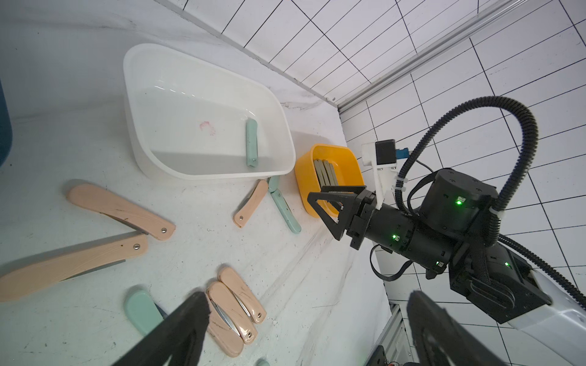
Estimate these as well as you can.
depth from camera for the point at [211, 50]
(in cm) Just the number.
39.3
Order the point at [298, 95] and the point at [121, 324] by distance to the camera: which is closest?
point at [121, 324]
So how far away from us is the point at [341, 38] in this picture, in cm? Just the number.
54.8
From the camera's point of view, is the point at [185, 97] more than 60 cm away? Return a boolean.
False
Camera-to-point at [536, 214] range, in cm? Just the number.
51.8
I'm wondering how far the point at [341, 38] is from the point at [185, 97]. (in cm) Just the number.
43.4
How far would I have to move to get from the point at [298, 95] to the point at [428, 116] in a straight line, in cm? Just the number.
43.3
